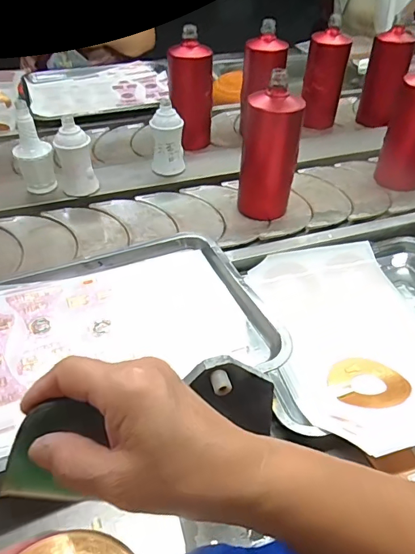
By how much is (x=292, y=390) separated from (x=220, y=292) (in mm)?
139

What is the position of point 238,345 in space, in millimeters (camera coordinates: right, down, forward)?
(33, 73, 465)

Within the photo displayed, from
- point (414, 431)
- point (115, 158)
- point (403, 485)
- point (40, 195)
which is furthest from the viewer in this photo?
point (115, 158)

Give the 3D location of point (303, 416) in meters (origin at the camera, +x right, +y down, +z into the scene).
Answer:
(0.097, 0.142, 0.445)

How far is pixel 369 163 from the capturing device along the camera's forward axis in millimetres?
851

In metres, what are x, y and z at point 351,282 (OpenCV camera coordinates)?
(0.203, 0.008, 0.615)

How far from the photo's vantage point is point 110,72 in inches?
44.36

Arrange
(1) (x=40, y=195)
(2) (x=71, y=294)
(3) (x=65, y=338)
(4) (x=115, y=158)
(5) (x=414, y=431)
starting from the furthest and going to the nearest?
(4) (x=115, y=158), (1) (x=40, y=195), (2) (x=71, y=294), (3) (x=65, y=338), (5) (x=414, y=431)

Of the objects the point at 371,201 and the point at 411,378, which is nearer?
the point at 411,378

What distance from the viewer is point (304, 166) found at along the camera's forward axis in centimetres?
84.7

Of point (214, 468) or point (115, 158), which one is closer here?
point (214, 468)

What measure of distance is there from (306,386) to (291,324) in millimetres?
87

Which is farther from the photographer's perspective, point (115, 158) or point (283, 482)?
point (115, 158)

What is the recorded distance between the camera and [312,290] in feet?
1.965

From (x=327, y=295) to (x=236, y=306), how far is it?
16.0cm

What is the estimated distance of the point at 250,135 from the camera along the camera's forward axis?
0.636 metres

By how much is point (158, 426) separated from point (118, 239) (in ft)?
1.600

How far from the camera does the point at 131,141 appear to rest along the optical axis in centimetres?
92.2

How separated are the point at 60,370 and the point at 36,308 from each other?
1.048 feet

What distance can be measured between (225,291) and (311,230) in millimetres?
234

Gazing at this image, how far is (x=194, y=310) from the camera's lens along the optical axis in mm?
509

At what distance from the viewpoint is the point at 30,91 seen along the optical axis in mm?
998

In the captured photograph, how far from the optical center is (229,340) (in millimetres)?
472
